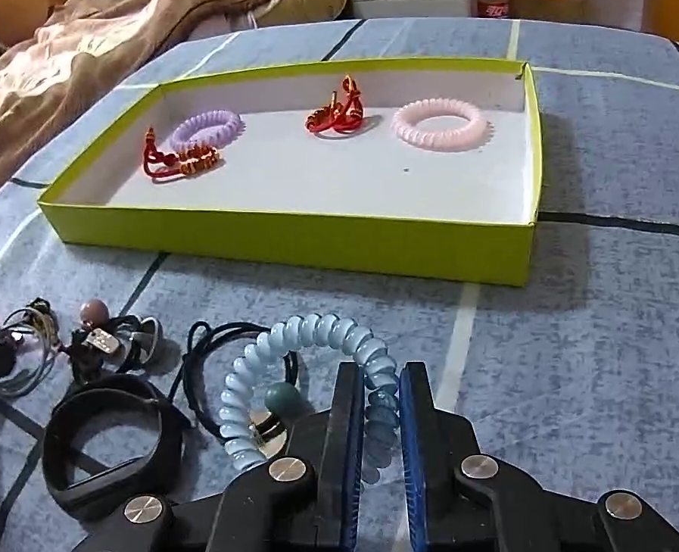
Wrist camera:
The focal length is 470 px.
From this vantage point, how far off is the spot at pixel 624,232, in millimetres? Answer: 179mm
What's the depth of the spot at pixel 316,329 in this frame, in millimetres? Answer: 130mm
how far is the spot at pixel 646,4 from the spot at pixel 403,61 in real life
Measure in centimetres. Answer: 160.6cm
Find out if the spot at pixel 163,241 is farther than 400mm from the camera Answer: no
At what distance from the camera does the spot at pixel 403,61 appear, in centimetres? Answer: 26.6cm
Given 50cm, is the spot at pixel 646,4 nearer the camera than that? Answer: no
